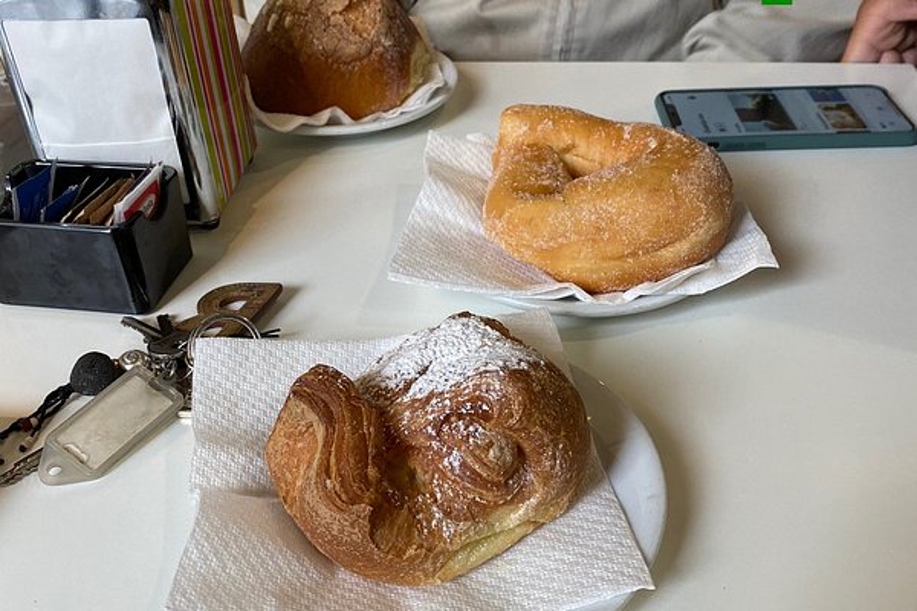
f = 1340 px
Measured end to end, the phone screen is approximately 14 cm.
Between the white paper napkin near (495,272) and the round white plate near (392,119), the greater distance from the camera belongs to the round white plate.
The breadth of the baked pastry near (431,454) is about 12 cm.
